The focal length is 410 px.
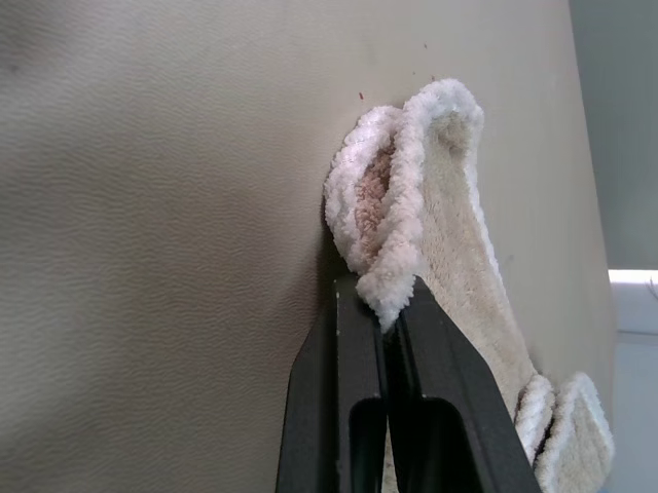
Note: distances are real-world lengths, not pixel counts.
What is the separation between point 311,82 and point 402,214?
0.143 ft

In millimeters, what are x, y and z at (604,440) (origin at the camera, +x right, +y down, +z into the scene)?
(135, 96, 199)

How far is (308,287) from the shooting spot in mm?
98

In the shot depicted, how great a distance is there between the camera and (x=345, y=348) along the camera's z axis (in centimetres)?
6.5

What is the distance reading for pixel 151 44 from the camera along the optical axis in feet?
0.240

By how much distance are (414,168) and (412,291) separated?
0.109ft

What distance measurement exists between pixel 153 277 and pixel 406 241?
4.7 cm

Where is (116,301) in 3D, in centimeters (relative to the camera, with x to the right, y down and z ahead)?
(-3.6, 0.9, 6.8)

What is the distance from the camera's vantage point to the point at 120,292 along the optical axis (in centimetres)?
6.9

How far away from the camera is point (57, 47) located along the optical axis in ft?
0.205

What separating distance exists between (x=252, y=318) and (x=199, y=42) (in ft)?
0.188

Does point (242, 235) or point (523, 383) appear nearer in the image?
point (242, 235)

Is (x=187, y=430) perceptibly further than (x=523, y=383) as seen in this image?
No

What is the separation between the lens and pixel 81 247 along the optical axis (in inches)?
2.55

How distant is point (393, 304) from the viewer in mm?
71

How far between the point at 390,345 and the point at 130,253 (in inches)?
1.89

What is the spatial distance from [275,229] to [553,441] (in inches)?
6.34

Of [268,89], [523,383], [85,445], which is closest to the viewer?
[85,445]

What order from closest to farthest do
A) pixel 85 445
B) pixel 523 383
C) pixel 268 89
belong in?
pixel 85 445
pixel 268 89
pixel 523 383

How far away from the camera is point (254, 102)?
0.089m

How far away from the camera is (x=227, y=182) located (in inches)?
3.28

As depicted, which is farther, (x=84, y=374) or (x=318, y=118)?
(x=318, y=118)

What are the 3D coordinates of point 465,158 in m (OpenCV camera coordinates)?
(0.047, -0.031, 0.143)
